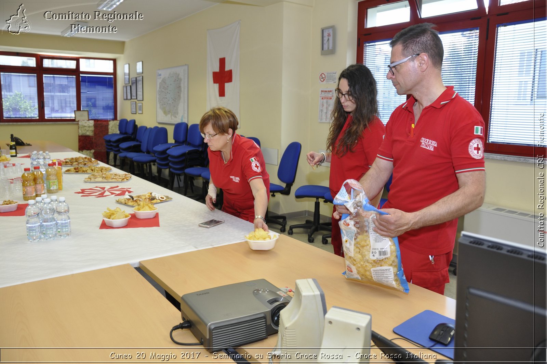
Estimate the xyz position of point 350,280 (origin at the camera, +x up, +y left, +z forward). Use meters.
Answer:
(-0.37, -0.29, 1.51)

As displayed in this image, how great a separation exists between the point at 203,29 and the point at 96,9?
1.96 metres

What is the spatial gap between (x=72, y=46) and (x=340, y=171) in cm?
887

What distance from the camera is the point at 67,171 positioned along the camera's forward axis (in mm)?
3850

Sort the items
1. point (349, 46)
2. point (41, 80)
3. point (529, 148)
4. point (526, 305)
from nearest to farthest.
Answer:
point (526, 305) → point (529, 148) → point (349, 46) → point (41, 80)

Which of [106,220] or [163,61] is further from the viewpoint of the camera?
[163,61]

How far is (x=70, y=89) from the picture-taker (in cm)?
1002

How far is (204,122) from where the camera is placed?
2.32 m

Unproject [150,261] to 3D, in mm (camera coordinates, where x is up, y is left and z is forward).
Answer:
(-338, 526, 1694)

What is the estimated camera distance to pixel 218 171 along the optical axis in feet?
8.30

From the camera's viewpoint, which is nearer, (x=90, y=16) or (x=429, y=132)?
(x=429, y=132)

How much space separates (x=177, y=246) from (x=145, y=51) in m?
7.81

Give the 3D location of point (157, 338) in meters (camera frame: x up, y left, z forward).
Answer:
(-0.44, 0.33, 1.13)

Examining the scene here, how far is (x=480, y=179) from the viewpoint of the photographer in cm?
144

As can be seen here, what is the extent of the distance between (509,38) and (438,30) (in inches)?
27.3

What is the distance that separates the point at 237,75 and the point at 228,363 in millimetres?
5214

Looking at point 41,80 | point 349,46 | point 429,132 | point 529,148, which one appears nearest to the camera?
point 429,132

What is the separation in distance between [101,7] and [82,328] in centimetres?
586

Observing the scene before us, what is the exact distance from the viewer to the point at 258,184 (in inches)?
89.5

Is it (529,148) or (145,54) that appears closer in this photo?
(529,148)

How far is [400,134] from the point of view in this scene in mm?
1760

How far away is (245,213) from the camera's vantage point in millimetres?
2572

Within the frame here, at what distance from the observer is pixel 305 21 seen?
5031mm
